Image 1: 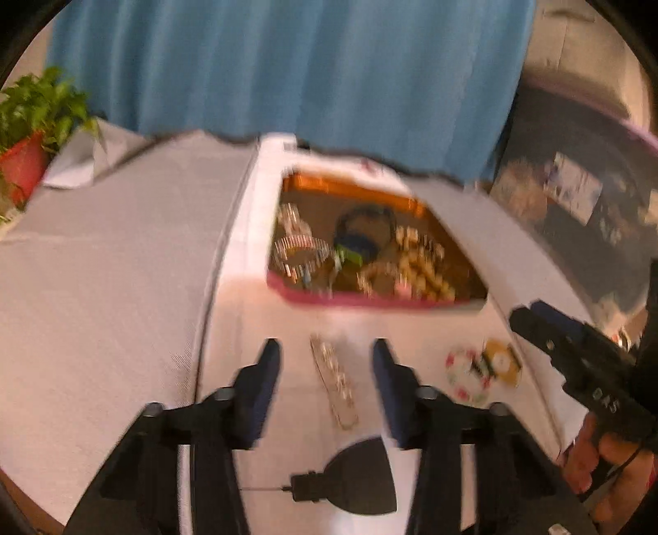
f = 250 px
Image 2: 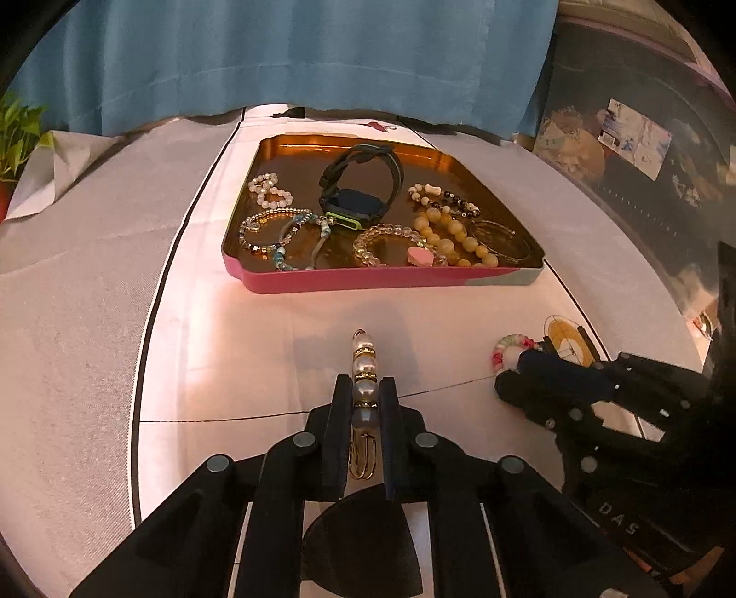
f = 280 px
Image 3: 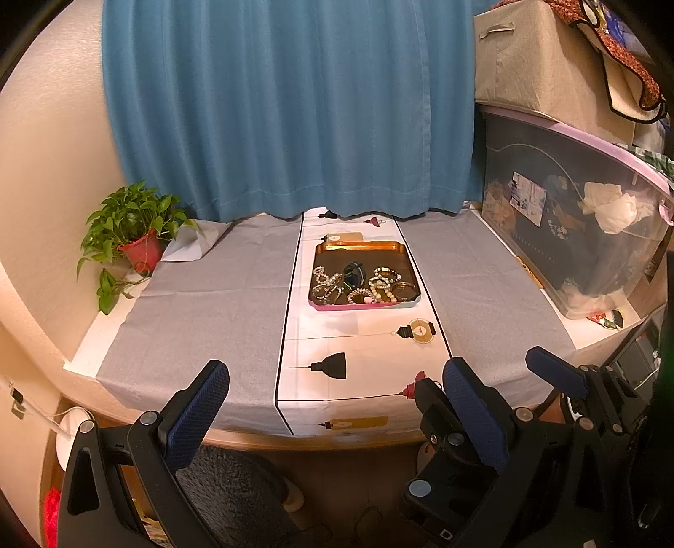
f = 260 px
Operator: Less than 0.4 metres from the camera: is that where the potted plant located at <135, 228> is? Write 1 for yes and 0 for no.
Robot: 0
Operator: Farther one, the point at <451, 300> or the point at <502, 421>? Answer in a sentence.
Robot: That would be the point at <451, 300>.
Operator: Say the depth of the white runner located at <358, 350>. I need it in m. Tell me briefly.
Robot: About 0.477 metres.
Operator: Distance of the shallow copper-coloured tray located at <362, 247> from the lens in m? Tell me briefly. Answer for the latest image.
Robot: Roughly 0.743 metres from the viewpoint.
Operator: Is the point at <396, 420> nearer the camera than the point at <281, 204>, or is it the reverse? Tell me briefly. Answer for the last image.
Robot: The point at <396, 420>.
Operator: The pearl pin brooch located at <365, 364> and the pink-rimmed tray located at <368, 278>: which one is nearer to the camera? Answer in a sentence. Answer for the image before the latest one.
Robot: The pearl pin brooch is nearer the lens.
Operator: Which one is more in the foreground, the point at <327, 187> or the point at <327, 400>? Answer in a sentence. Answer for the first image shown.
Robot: The point at <327, 400> is closest.
